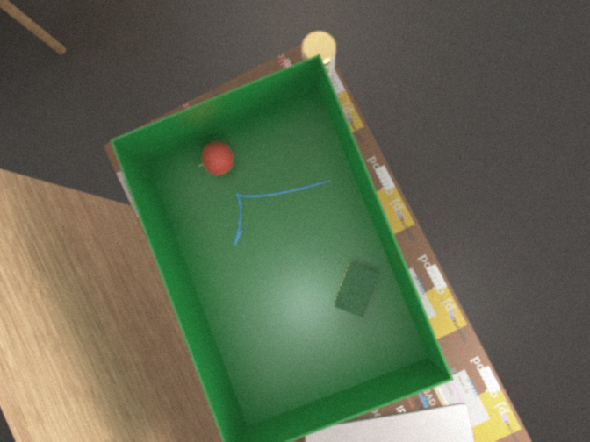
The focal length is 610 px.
camera depth of the sponge at (x=356, y=289): 4.0 feet.
the can at (x=320, y=46) distance from lens: 3.8 feet.
estimated 3D distance, the can at (x=320, y=46) to the sponge at (x=356, y=289): 1.6 feet.
point-to-point distance pixel (x=142, y=141)–pixel (x=306, y=288): 1.4 feet.
sensor-to-pixel (x=387, y=153) distance: 6.5 feet.
range pixel (x=288, y=357) to pixel (x=387, y=153): 3.1 feet.
more distant: pixel (x=288, y=357) or pixel (x=241, y=24): Pixel (x=241, y=24).
